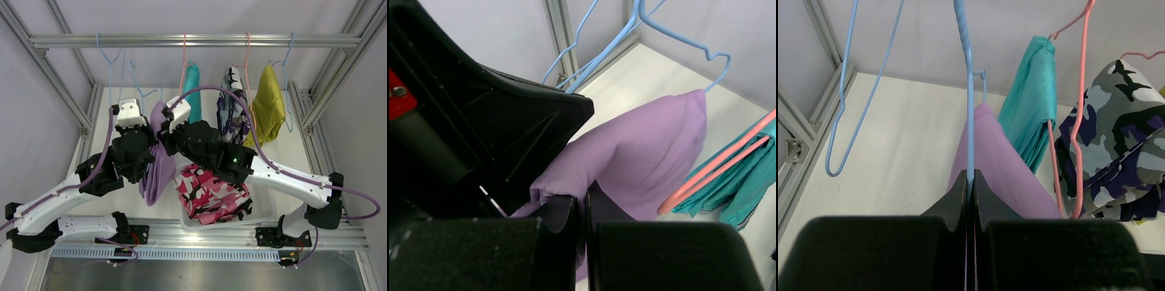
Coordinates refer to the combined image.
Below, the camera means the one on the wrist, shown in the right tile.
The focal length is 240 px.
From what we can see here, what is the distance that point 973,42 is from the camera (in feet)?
2.121

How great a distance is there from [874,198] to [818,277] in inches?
21.69

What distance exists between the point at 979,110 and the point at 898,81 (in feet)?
1.696

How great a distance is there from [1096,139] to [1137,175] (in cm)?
12.2

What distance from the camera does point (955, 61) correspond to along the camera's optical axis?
698mm

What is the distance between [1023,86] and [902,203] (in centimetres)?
36.5

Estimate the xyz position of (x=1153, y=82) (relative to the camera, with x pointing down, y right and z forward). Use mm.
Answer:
(-195, 547, 709)

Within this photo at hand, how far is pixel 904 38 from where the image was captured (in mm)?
652

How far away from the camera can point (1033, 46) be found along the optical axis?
1.498ft

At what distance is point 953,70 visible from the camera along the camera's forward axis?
2.375 feet

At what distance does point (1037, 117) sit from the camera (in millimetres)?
315

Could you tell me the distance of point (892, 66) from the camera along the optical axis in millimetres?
728

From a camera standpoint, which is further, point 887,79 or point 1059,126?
point 887,79

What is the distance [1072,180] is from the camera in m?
0.536

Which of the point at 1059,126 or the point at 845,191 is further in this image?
the point at 1059,126

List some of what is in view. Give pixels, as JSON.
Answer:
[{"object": "blue hanger", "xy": [969, 108]}, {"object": "pink hanger", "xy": [1081, 97]}]

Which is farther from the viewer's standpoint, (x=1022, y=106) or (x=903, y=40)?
(x=903, y=40)

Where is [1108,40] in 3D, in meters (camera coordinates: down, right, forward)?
(-0.279, 0.355, 0.616)
